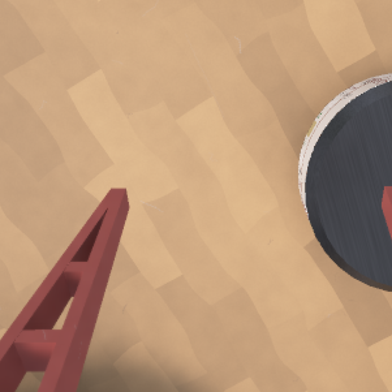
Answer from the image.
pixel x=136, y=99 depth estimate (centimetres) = 21.8
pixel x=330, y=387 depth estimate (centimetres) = 24.8
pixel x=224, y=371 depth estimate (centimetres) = 25.1
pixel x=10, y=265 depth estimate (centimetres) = 24.5
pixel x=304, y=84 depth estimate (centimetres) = 20.9
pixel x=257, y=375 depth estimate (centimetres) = 25.0
